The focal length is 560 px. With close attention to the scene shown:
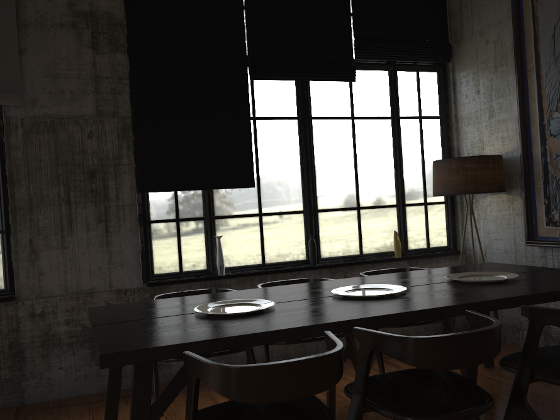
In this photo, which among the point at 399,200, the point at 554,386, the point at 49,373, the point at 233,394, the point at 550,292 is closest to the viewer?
the point at 233,394

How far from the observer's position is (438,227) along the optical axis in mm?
6794

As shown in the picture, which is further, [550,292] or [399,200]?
[399,200]

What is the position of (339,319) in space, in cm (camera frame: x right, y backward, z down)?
(33, -311, 61)

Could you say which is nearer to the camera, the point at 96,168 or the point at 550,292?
the point at 550,292

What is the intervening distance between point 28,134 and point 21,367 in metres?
2.14

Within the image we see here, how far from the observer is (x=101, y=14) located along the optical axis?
5.36 m

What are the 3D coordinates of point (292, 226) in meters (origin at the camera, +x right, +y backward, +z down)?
(0.14, -6.12, 0.18)

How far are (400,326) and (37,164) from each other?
3.58m

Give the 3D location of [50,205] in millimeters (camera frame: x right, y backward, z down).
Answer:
(-2142, -5150, -38)

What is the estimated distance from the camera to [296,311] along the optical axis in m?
3.42

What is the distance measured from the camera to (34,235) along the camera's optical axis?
5.10 meters

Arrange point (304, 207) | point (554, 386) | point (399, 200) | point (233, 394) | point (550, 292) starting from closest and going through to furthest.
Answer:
point (233, 394), point (550, 292), point (554, 386), point (304, 207), point (399, 200)

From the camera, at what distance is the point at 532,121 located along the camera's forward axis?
18.6 ft

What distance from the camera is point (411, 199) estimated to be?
6671 millimetres

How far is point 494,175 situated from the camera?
5744 mm

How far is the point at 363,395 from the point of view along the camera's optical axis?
2.90 metres

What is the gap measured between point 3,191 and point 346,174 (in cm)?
355

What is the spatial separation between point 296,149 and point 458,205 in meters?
2.18

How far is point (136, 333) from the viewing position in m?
3.04

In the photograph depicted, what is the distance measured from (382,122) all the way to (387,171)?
0.58m

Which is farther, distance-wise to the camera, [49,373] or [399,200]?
[399,200]

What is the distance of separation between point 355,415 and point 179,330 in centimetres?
105
